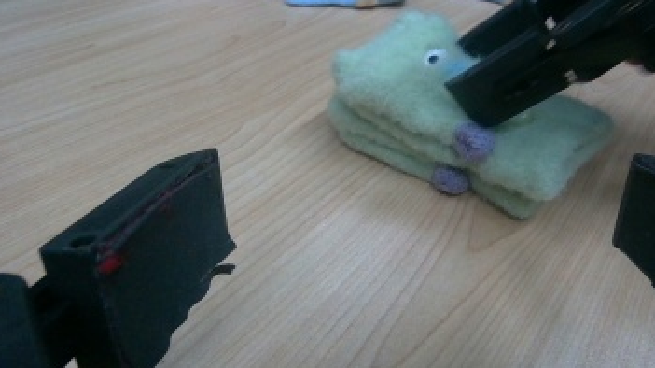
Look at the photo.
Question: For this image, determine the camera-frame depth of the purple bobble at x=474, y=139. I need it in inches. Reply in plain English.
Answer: 6.2 inches.

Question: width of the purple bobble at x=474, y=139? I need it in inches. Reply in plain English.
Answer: roughly 0.6 inches

